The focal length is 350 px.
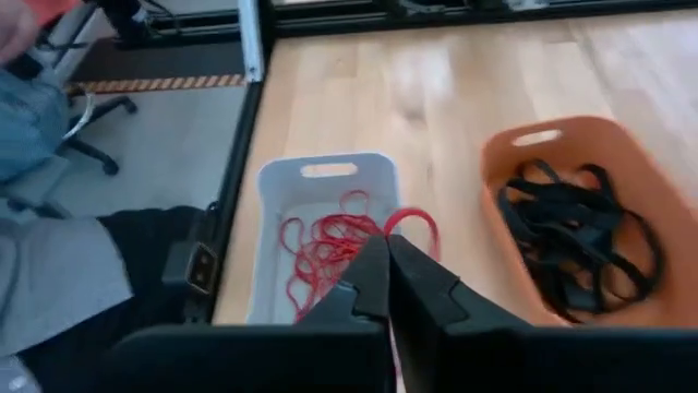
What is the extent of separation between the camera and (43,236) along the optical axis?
0.578 m

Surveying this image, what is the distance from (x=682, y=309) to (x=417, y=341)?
35.9cm

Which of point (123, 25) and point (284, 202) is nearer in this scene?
point (284, 202)

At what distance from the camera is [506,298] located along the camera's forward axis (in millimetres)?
342

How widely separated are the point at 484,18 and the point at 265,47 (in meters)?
0.357

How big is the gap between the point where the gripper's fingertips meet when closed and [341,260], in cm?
26.8

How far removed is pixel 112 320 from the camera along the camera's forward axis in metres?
0.501

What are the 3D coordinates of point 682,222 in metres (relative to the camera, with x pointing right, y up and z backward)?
(0.282, -0.022, -0.297)

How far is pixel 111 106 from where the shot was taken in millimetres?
1733

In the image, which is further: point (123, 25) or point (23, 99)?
point (123, 25)

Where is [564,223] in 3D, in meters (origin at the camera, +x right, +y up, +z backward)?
(0.208, -0.026, -0.340)

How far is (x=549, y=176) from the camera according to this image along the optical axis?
0.366 meters

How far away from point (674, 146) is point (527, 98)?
6.75 inches

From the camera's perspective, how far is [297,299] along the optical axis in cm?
35.8

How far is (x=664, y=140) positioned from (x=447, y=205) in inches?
10.87

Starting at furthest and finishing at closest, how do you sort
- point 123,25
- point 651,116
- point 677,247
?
point 123,25 > point 651,116 > point 677,247

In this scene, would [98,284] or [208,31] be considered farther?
[208,31]

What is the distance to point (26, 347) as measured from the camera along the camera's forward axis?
479mm

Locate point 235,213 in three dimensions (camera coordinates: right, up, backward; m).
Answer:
(-0.136, -0.021, -0.427)

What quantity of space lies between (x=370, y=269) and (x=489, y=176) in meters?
0.323

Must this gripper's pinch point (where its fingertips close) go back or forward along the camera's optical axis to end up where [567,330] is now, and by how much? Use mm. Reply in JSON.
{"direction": "back", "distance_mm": 73}

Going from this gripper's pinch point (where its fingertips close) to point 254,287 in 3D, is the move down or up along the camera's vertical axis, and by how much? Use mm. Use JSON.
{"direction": "down", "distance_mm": 63}

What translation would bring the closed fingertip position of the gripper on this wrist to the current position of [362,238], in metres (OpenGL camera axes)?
(0.005, -0.027, -0.274)

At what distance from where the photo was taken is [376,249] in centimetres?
9.4

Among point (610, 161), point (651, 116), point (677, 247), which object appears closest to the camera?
point (677, 247)

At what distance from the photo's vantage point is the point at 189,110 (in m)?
1.730

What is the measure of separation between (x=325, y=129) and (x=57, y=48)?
2.583 m
